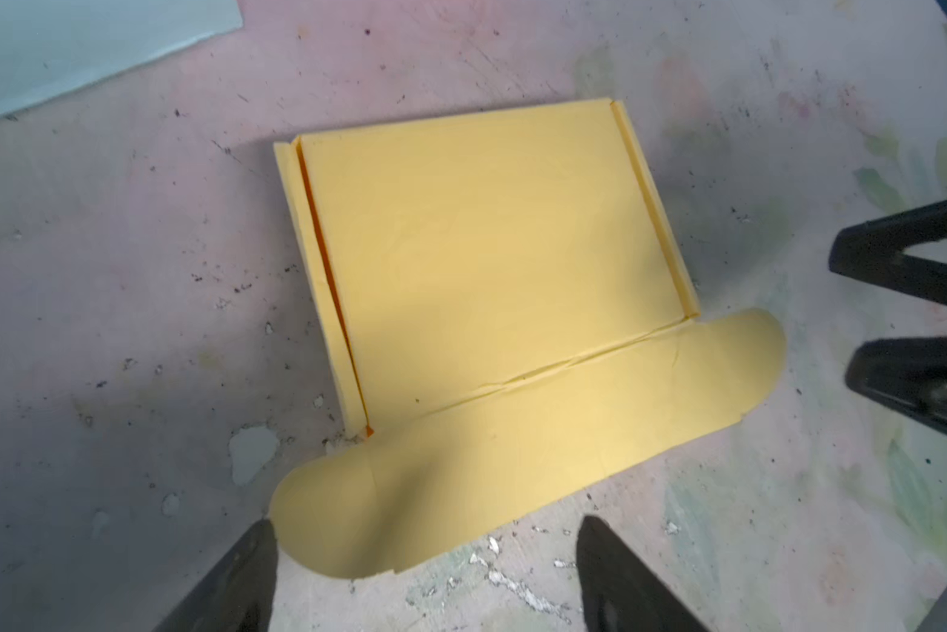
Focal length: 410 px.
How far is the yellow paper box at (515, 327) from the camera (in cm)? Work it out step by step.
Real size ≈ 14.3 cm
Endpoints: (489, 112), (537, 507)
Size in pixels = √((537 - 489)² + (507 - 112)²) = 398 px
Distance = focal length × real size / size in pixels = 410 × 14.3 / 398 = 14.7 cm
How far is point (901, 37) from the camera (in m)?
0.329
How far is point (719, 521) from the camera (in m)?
0.205
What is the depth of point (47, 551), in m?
0.144
